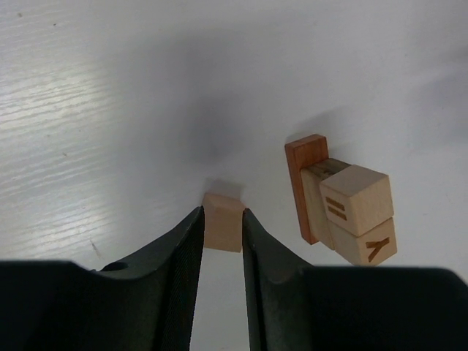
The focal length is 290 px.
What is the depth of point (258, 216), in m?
0.236
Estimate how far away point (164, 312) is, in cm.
7.2
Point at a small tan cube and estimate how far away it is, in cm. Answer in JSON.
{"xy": [356, 194], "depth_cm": 16.4}
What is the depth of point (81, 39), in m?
0.162
